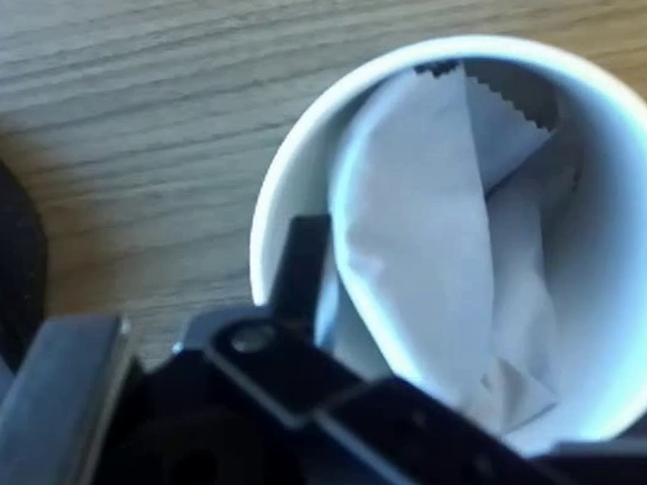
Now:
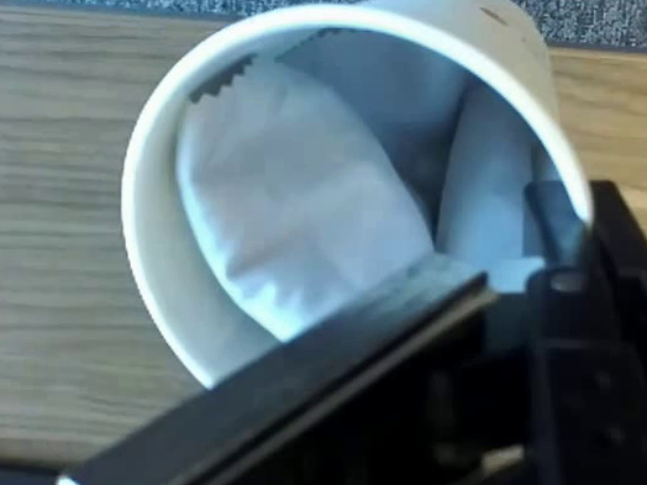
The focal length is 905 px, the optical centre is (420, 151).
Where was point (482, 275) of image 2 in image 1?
moved
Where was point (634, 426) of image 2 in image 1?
on the gripper
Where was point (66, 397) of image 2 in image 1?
hidden
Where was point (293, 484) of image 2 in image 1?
on the gripper
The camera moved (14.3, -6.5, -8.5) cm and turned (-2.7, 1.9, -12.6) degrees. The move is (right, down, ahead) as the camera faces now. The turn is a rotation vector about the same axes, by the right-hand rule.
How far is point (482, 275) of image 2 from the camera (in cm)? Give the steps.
Match in image 1: it moved, so can't triangulate
Depth by eye ≈ 12.6 cm
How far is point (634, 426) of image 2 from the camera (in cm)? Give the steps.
Match in image 1: it moves with the camera, so can't triangulate
Depth by eye ≈ 9.0 cm
